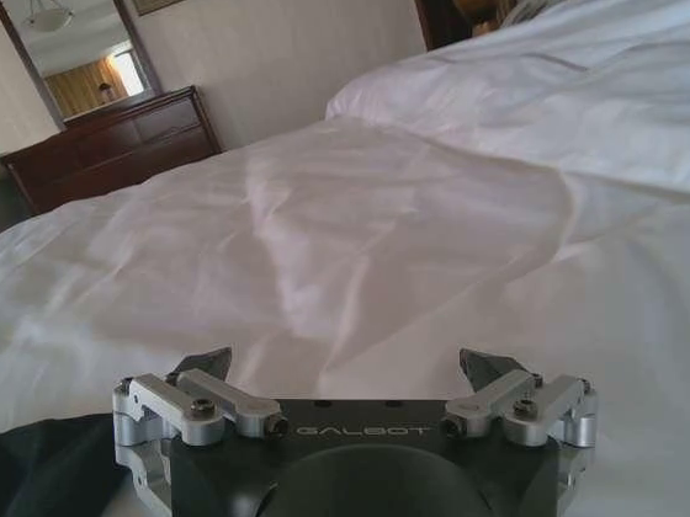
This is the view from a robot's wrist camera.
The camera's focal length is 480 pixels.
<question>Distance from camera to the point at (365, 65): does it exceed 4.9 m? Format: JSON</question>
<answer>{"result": false}</answer>
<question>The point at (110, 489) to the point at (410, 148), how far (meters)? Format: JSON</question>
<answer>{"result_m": 0.55}</answer>
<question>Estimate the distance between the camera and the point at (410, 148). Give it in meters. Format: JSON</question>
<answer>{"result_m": 0.68}</answer>
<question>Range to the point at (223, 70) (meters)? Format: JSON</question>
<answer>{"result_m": 3.15}</answer>
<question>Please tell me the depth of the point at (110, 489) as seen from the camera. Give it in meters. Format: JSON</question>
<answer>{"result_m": 0.25}</answer>
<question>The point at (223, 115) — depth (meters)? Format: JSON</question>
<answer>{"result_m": 3.23}</answer>
